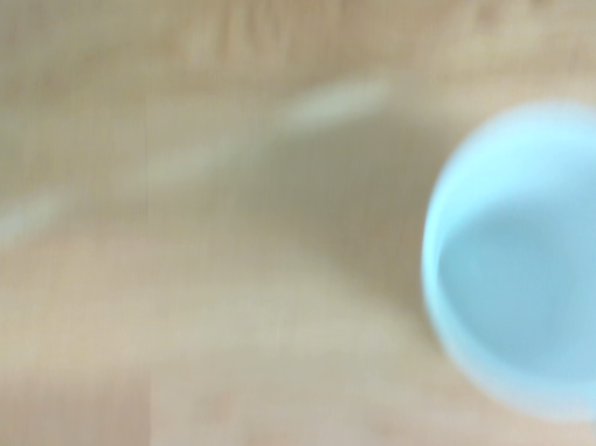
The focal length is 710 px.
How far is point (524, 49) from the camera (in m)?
0.325
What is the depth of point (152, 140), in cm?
31.4
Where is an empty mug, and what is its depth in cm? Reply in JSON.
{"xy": [555, 264], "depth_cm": 30.4}
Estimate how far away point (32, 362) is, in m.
0.300
